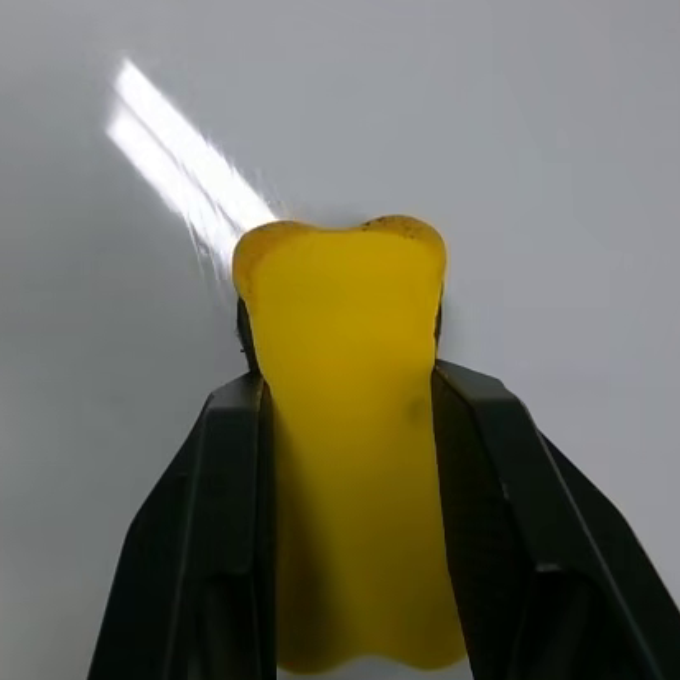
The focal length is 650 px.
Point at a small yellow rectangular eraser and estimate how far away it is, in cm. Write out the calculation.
Location: (349, 433)
Endpoints: (338, 229), (358, 655)
Span in pixels = sqrt((358 - 338)**2 + (655 - 229)**2) = 426 px
Actual span ~ 6.3 cm
Depth = focal length * actual span / span in pixels = 650 * 6.3 / 426 = 9.6 cm
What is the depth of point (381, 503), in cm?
9.2
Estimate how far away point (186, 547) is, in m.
0.064
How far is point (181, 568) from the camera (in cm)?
6.3
